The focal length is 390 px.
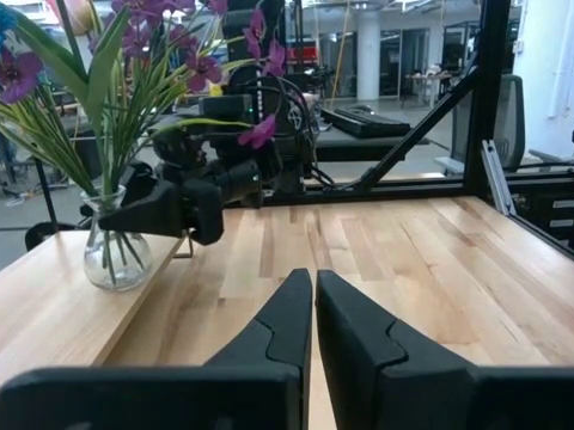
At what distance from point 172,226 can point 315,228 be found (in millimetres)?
373

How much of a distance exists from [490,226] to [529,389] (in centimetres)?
72.1

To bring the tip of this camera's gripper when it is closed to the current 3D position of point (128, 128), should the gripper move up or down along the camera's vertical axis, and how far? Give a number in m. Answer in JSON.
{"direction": "up", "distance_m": 0.103}

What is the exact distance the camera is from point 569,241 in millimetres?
873

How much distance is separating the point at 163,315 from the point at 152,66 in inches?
11.88

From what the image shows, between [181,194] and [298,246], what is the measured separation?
0.31 meters

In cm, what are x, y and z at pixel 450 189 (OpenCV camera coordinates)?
(35.0, -5.5, 83.8)

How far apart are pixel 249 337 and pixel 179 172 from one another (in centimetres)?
33.7

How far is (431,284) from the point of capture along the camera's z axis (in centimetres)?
52.0

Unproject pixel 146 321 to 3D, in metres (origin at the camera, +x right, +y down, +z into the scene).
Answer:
(-0.178, 0.135, 0.482)

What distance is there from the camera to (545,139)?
3724mm

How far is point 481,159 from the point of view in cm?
79.9

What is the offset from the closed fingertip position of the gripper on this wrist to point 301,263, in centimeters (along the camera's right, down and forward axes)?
(1.5, 5.5, 48.9)

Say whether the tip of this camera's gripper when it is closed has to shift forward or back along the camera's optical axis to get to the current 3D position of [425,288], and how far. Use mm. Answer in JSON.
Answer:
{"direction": "forward", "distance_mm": 403}

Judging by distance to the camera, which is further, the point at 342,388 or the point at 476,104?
the point at 476,104

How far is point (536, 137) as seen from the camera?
12.320 ft

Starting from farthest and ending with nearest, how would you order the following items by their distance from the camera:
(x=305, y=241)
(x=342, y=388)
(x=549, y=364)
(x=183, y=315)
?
(x=305, y=241) → (x=183, y=315) → (x=549, y=364) → (x=342, y=388)

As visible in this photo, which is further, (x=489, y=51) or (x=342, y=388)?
(x=489, y=51)

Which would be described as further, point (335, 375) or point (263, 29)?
point (263, 29)

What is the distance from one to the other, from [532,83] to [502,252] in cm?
383.3

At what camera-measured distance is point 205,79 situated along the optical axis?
39.7 cm

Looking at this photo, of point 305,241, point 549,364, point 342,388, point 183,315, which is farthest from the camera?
point 305,241

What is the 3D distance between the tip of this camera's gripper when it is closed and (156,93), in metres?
0.33

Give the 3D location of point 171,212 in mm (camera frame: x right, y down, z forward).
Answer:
(-113, -3, 374)

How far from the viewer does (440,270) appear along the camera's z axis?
55.2 cm

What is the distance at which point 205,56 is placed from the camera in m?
0.39

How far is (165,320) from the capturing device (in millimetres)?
481
